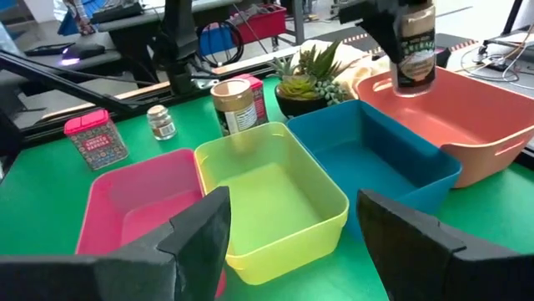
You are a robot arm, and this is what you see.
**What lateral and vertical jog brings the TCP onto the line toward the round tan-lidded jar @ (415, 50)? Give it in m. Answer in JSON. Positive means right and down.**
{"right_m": 0.178, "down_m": -0.055}

